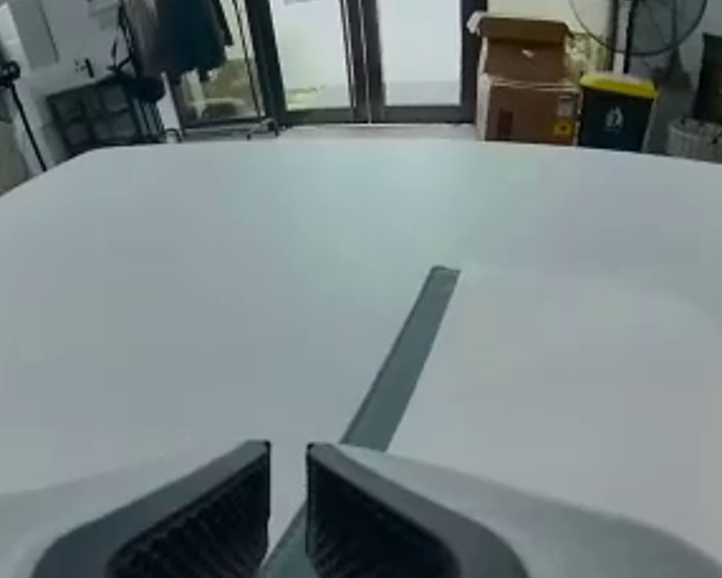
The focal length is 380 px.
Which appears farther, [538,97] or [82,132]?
[82,132]

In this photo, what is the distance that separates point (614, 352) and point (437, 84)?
9.312 ft

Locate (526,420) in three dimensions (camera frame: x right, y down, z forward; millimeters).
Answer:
(68, 54, 153)

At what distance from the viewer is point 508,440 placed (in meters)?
0.147

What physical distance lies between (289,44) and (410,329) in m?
3.024

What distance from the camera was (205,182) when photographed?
0.349 m

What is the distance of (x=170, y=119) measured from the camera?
2.864 metres

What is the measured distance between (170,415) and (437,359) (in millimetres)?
126

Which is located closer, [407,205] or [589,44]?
[407,205]

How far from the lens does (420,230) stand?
0.862ft

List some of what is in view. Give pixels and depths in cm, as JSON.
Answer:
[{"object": "notebook", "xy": [597, 377], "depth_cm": 16.5}]

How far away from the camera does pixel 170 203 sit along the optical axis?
0.321 meters

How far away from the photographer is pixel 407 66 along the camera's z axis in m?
2.503

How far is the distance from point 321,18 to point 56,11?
7.808ft

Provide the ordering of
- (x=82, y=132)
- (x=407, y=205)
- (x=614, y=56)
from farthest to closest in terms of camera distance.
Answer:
1. (x=82, y=132)
2. (x=614, y=56)
3. (x=407, y=205)

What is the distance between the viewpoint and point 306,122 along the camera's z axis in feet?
9.453

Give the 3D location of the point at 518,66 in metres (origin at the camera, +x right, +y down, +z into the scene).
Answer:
(0.932, -1.222, 1.938)

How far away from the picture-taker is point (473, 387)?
0.167m
